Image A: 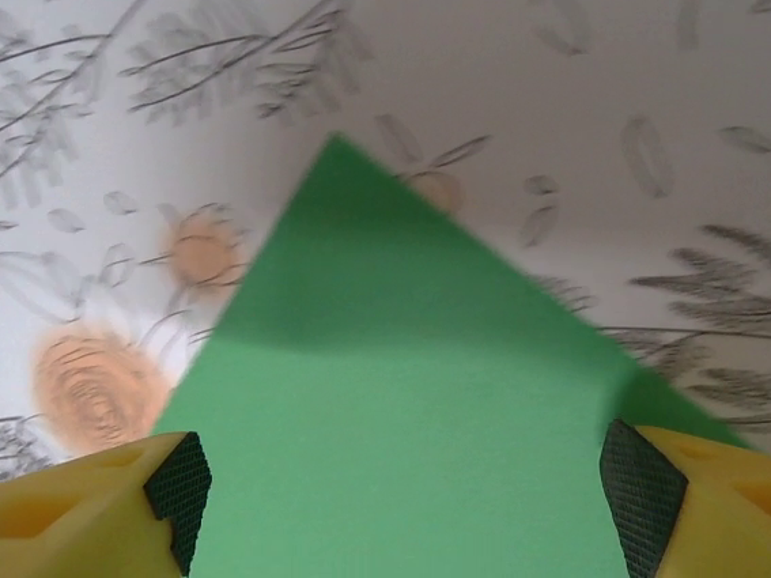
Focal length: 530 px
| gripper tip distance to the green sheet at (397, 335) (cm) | 2 |
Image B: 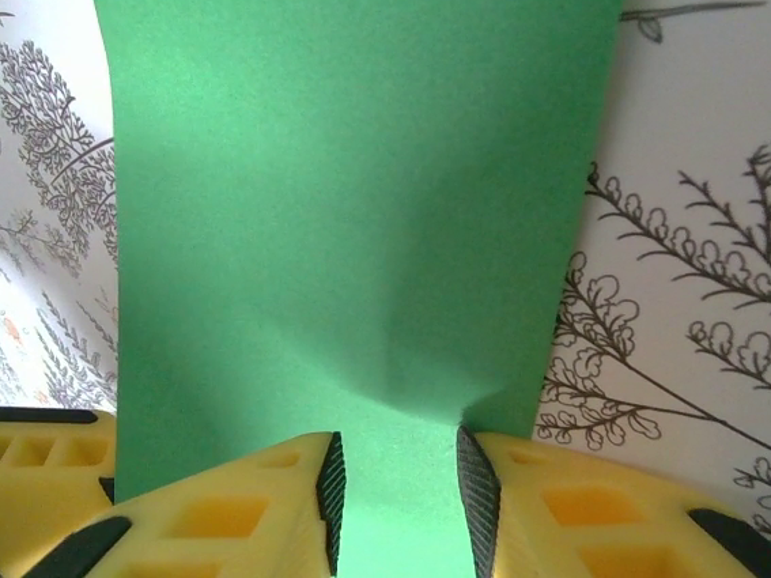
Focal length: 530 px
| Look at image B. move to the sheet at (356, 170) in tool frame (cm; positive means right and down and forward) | (-1, -5, +1) |
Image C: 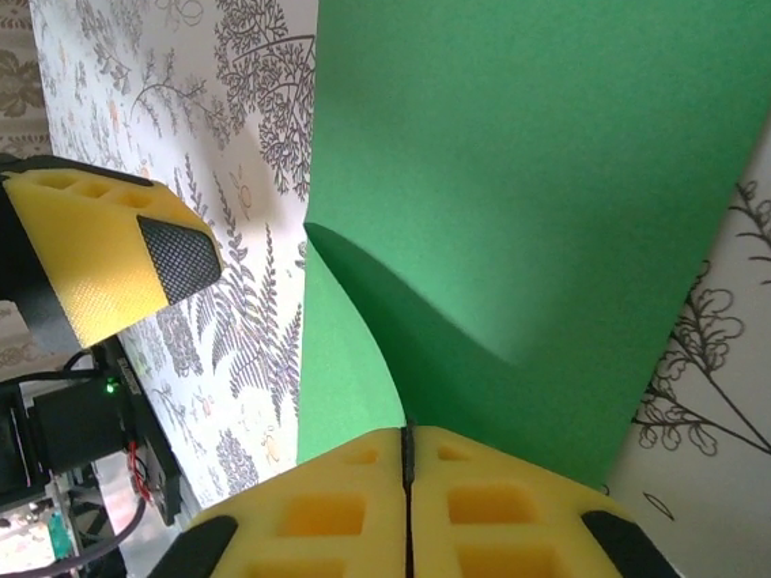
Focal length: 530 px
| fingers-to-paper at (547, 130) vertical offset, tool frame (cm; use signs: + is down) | -5 |
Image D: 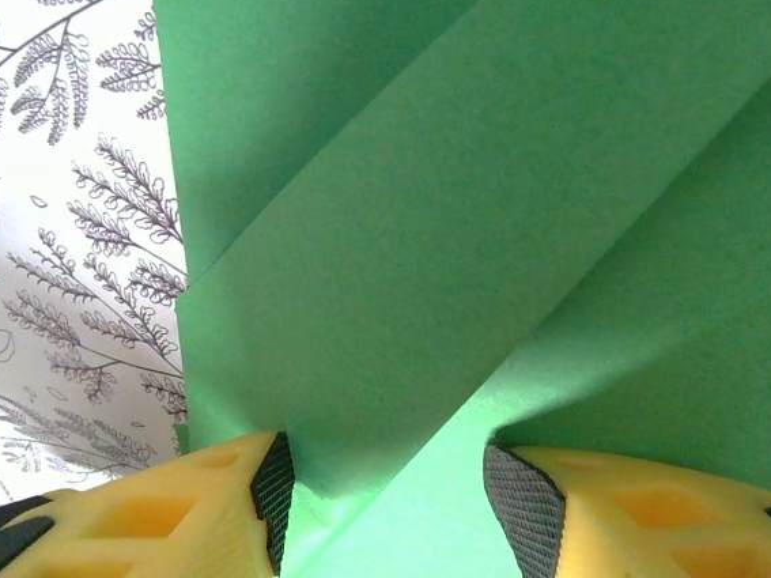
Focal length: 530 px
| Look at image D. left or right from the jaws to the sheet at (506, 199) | right |
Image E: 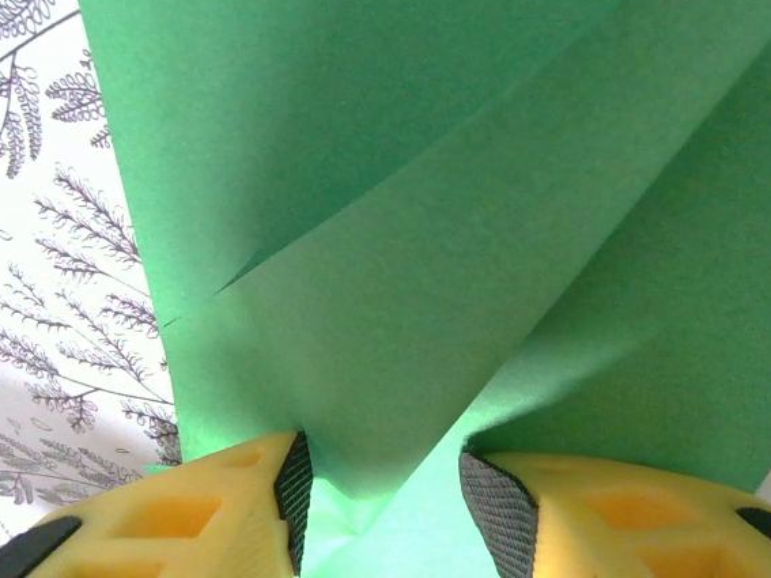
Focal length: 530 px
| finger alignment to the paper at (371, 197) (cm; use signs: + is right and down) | (+0, -5) |
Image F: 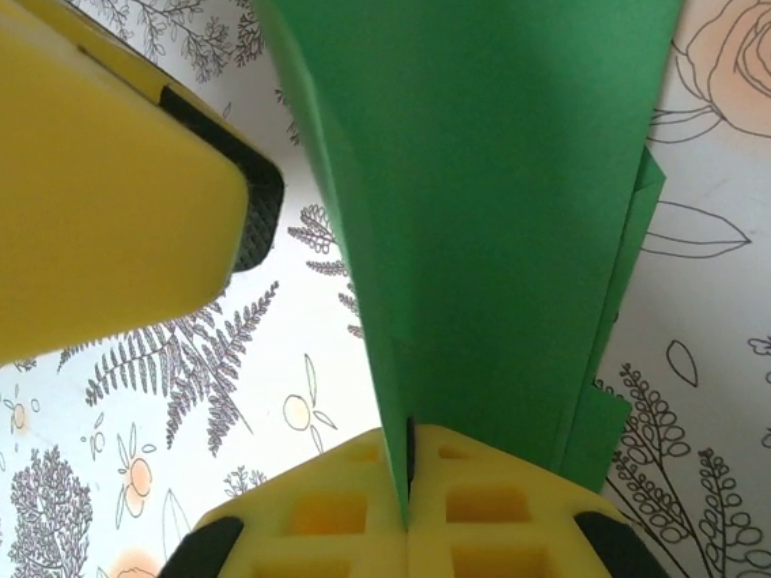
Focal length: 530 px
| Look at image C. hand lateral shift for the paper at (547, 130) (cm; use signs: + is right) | +2 |
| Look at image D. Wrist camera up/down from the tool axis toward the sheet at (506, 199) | up |
